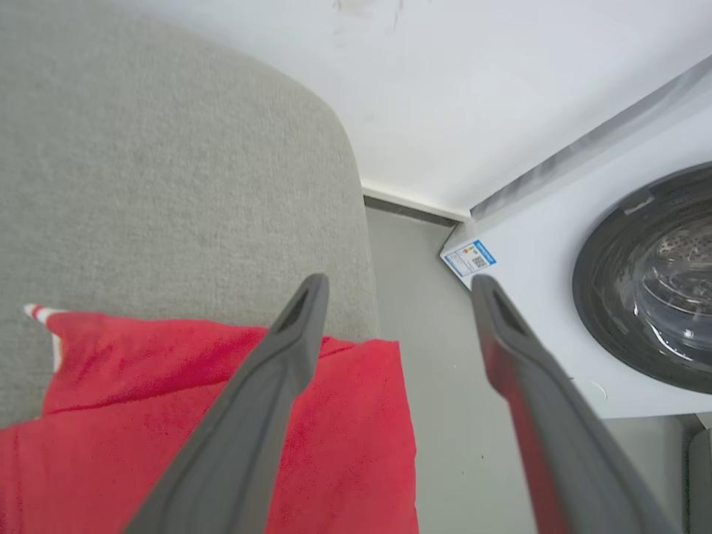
Prompt: Guess how far the point at 376,159 is from the lens. [meters]
Response: Approx. 0.653 m.

Prompt: how far away is the point at 659,136 from the point at 185,341
[meters]
Response: Approx. 0.586 m.

Prompt: What's the range from the camera to the point at 74,119 (meters)?
Response: Approx. 0.227 m.

Prompt: Of the point at 659,136 and the point at 353,270, which has the smaller depth?
Response: The point at 353,270.

